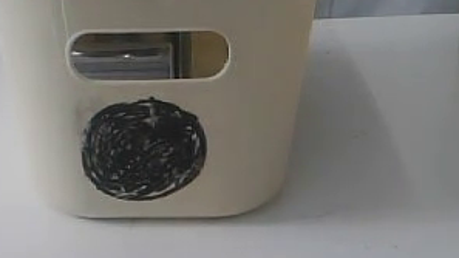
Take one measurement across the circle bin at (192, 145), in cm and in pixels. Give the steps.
Real size ~ 15.7 cm
Edge pixels: (3, 61), (306, 61)
Size in the image = 306 - 3 = 303 px
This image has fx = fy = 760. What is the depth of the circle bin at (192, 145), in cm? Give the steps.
Depth = focal length * real size / size in the image = 760 * 15.7 / 303 = 39.4 cm
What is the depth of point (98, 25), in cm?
36.0
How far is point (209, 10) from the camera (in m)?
0.352
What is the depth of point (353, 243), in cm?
41.9
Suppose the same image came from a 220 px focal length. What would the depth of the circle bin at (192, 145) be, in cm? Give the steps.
Depth = focal length * real size / size in the image = 220 * 15.7 / 303 = 11.4 cm
